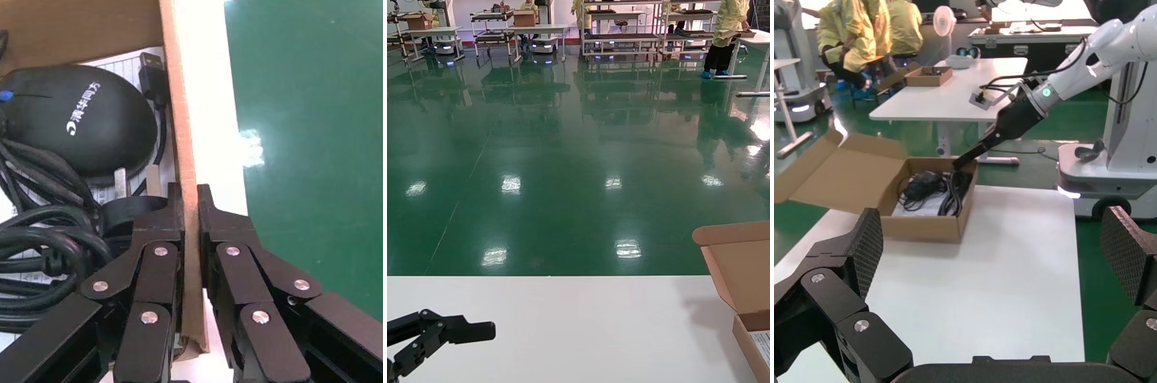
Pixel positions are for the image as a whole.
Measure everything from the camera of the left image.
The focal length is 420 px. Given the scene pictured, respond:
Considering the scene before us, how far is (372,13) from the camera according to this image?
1130 millimetres

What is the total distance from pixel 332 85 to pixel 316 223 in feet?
1.214

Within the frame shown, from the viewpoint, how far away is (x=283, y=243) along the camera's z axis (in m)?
0.917

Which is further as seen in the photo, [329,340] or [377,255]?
[377,255]

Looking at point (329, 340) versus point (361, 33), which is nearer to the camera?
point (329, 340)

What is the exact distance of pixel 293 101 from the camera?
1.052 metres

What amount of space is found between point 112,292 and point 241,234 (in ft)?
0.147

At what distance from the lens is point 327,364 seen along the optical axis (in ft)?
0.312

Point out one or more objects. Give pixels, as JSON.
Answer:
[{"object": "black mouse", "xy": [75, 119]}]

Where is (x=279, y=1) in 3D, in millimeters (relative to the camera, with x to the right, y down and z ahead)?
(241, -529, 1166)

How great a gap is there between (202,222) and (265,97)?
0.979 meters

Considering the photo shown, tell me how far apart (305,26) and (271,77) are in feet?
0.608

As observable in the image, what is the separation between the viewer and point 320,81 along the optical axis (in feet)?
3.500

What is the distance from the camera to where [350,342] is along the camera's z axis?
0.283 feet

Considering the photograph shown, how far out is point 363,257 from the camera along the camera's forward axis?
893 mm

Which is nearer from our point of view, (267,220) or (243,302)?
(243,302)

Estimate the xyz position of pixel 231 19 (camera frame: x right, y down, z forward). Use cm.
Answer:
(10.9, -47.6, 115.4)

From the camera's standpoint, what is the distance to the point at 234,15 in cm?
115.8
